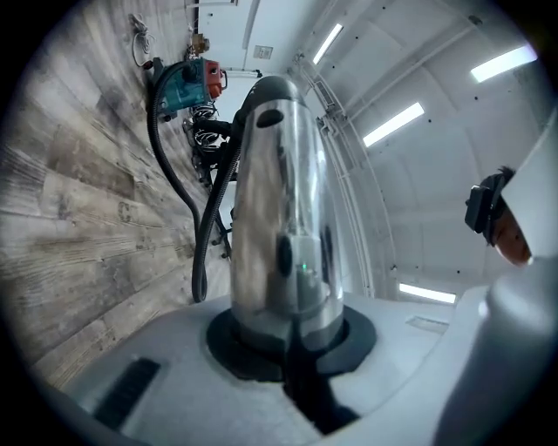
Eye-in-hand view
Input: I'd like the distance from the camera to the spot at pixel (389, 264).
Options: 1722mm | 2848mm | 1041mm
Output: 2848mm
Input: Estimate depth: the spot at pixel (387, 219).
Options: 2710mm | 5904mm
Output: 2710mm
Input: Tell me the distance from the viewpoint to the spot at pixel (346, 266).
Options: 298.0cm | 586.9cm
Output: 298.0cm
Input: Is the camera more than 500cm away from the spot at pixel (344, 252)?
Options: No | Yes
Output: No
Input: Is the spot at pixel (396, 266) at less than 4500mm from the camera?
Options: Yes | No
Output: Yes
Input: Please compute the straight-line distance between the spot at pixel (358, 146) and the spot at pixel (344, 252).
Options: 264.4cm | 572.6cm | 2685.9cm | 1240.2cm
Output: 264.4cm
